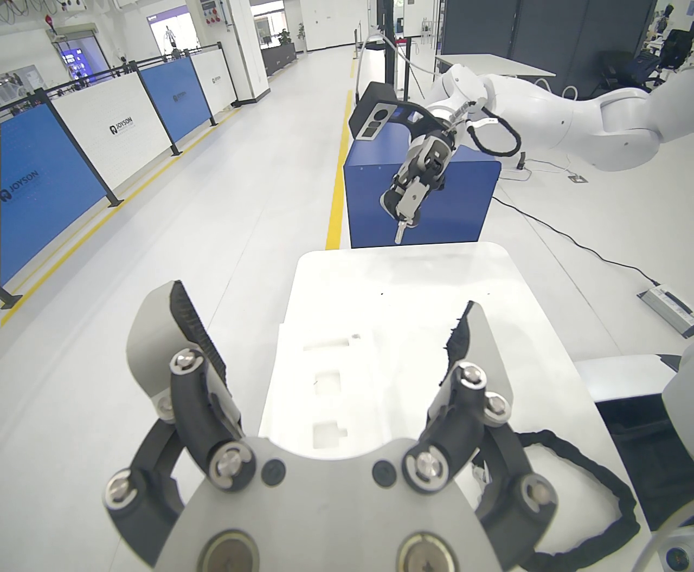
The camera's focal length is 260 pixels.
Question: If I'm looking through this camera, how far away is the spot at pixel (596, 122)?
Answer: Approximately 36.5 centimeters.

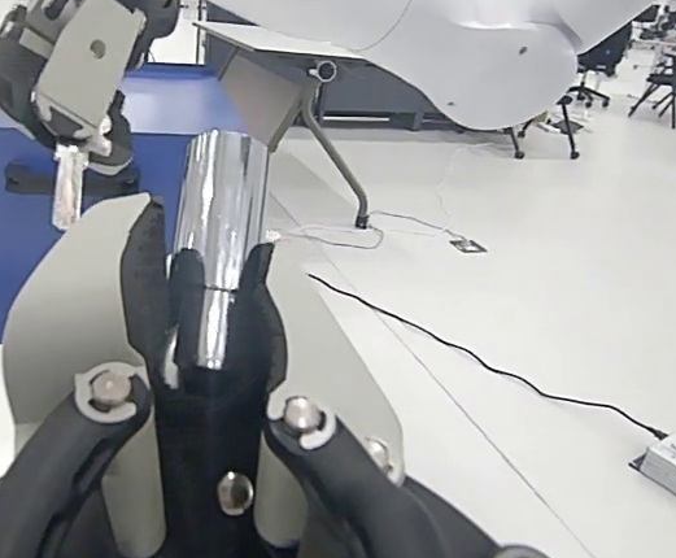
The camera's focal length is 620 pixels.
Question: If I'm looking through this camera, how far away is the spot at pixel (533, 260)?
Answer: Approximately 283.0 centimeters.

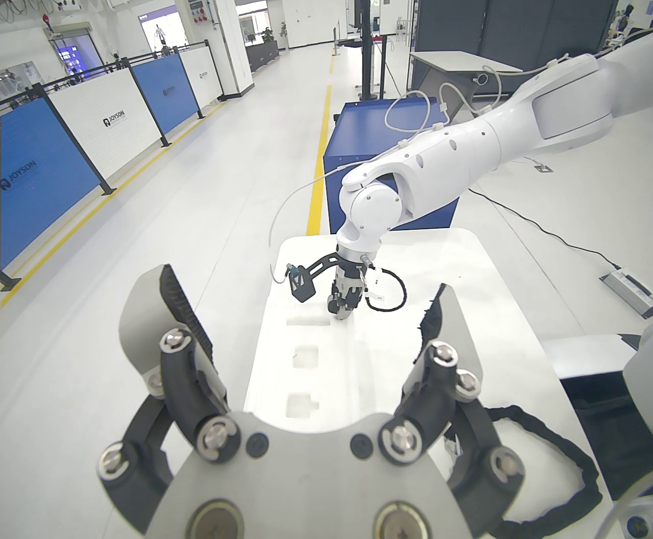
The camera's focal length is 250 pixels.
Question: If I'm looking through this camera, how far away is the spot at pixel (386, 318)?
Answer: Approximately 56.4 centimeters.

